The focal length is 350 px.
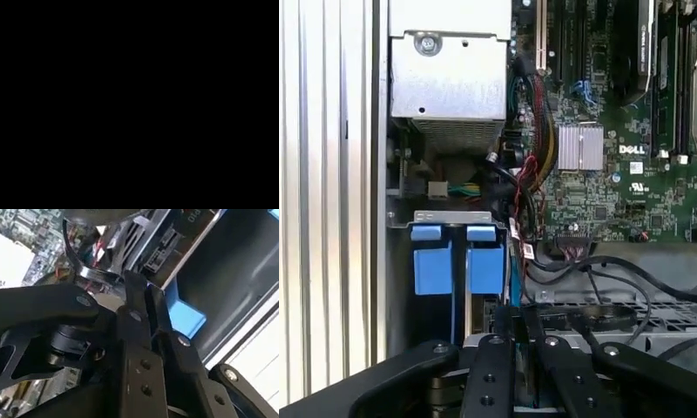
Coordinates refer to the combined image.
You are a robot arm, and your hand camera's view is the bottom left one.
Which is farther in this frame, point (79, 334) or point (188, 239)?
point (188, 239)

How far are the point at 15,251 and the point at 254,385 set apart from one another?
1.026ft

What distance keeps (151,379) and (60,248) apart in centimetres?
26.2

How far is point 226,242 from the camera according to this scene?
0.273m

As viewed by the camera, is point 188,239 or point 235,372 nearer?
point 235,372

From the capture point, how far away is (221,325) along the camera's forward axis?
0.217 meters

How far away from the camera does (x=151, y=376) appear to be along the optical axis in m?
0.091

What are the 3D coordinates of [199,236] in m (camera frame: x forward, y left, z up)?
(0.186, -0.032, 0.041)

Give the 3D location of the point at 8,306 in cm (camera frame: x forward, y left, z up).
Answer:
(9.1, 3.5, 0.2)

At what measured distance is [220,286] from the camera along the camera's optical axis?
24.7 centimetres

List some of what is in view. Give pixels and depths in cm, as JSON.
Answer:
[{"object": "disk", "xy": [198, 231], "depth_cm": 18.4}]

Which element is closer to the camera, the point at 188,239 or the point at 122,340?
the point at 122,340

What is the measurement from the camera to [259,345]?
0.397 m

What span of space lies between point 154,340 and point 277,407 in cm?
37.0

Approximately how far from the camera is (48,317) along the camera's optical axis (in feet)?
0.318

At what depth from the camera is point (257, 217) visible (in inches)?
9.83

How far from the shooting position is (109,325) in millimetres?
116
